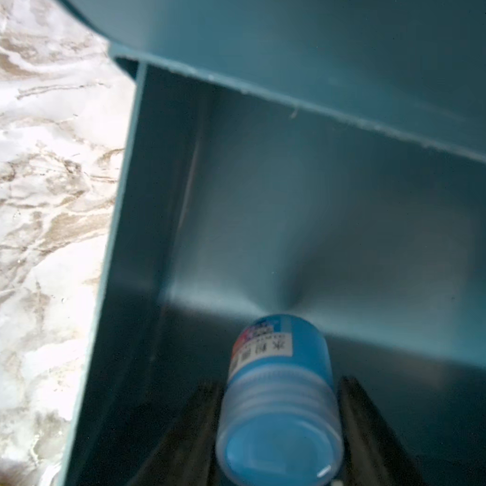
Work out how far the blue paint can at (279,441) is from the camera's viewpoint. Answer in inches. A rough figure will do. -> 3 in
